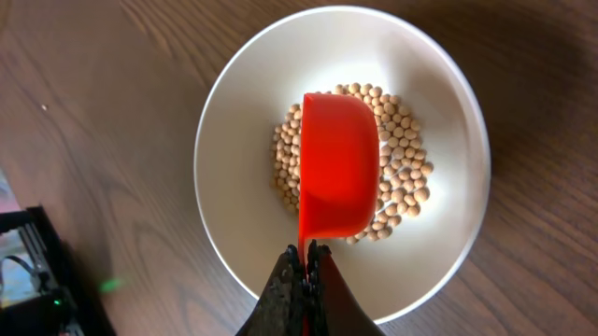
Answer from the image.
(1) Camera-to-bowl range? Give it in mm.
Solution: 182 mm
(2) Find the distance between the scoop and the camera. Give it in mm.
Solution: 98 mm
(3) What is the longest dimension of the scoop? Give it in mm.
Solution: 49 mm
